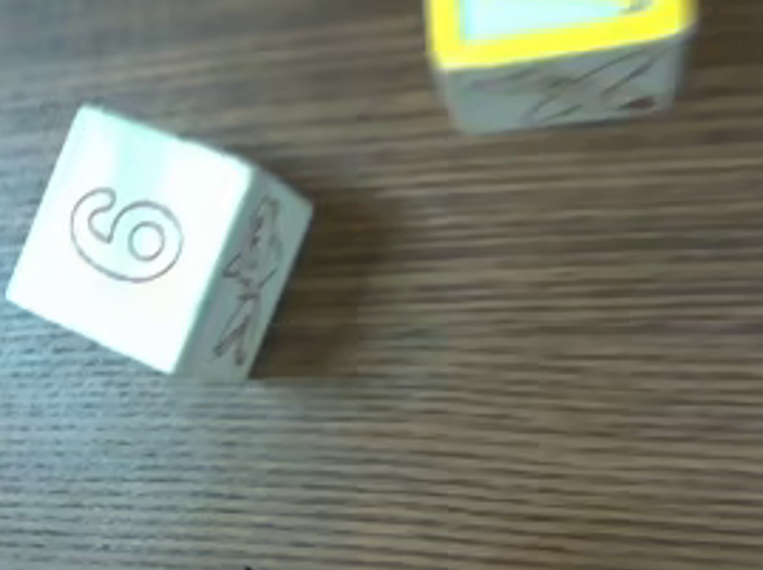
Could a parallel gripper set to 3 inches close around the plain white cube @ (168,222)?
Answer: Yep.
